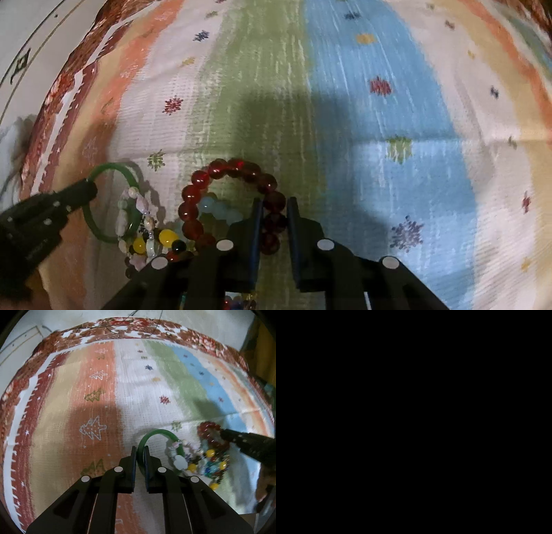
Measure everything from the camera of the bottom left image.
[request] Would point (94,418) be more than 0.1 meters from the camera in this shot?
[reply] yes
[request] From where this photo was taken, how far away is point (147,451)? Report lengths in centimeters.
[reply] 11.2 centimeters or so.
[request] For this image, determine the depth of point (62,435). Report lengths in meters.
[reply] Depth: 0.137 meters.
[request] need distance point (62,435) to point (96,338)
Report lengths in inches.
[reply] That's roughly 19.3 inches.
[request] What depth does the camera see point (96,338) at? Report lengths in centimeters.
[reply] About 35.3 centimeters.
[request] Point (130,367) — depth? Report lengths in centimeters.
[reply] Its depth is about 23.9 centimeters.
